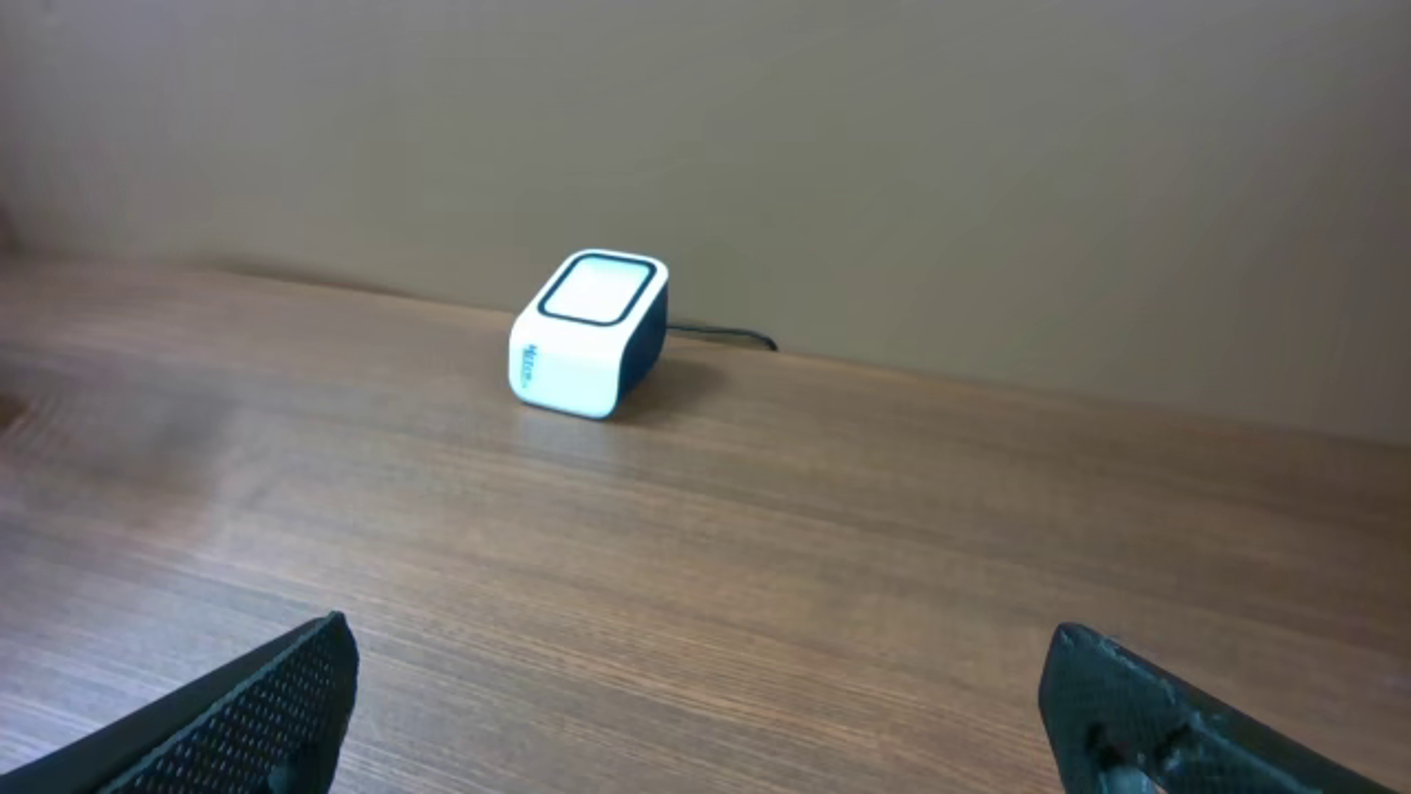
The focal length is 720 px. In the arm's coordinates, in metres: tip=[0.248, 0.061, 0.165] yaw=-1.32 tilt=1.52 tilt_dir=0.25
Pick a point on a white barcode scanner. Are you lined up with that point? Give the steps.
White barcode scanner: at (589, 327)
Going straight down, the gripper lands: below the picture
Error right in the picture ≈ -0.075 m
Error up in the picture ≈ 0.399 m
Picture right, in the arm's axes = (cos(yaw), sin(yaw)) = (cos(-1.32), sin(-1.32)) = (0.248, -0.969)
Picture up, in the arm's axes = (-sin(yaw), cos(yaw)) = (0.969, 0.248)
Move = error right · picture right + error up · picture up = -0.075 · (0.248, -0.969) + 0.399 · (0.969, 0.248) = (0.368, 0.172) m
Goal = tip + move = (0.248, 0.061) + (0.368, 0.172) = (0.616, 0.233) m
Length of the move = √(0.368² + 0.172²) = 0.406 m
Lined up (within 0.02 m)? 0.406 ≥ 0.02, so no
